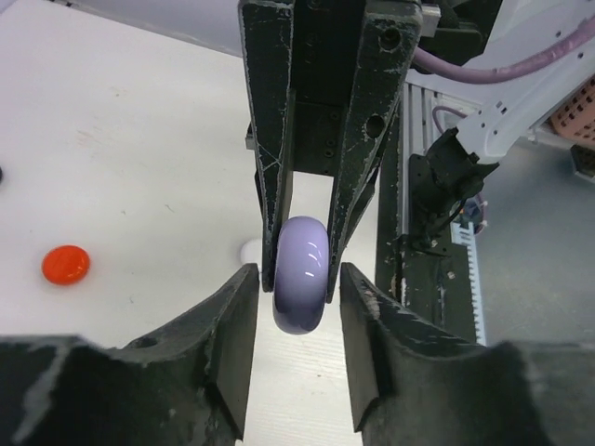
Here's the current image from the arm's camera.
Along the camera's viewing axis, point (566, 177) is 74.5 cm out.
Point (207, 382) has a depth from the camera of 6.7 cm.
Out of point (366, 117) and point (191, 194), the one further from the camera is point (191, 194).
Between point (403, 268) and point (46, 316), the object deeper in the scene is point (403, 268).
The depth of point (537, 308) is 56.2 cm.
